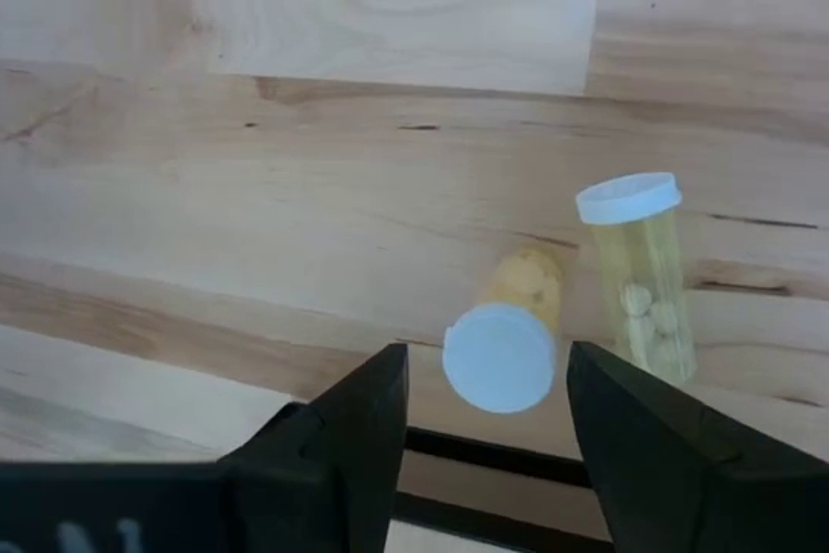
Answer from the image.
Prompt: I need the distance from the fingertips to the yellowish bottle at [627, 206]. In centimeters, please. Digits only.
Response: 6.1

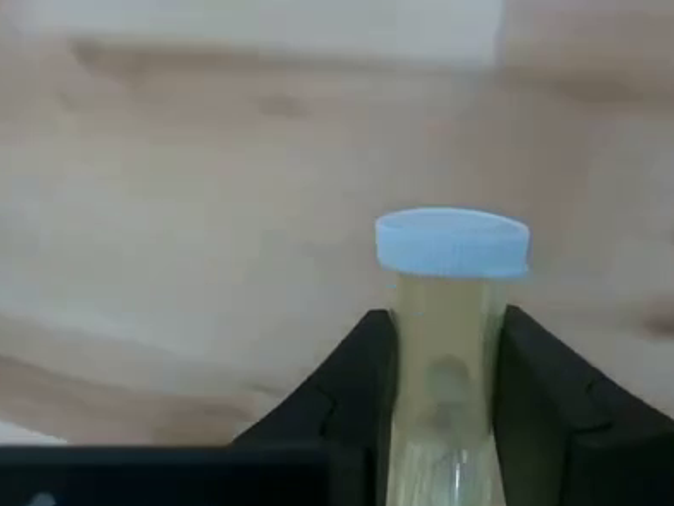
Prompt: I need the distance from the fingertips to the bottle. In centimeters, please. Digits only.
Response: 1.3

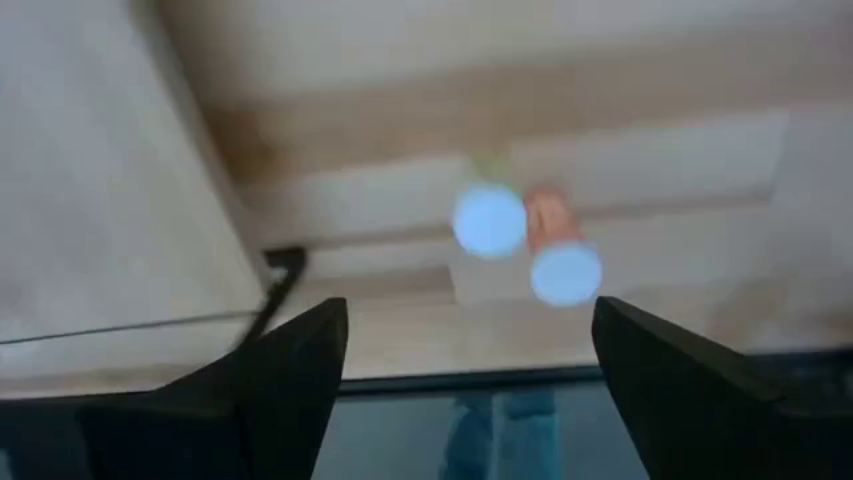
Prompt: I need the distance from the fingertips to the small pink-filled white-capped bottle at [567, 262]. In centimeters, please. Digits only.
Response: 6.4

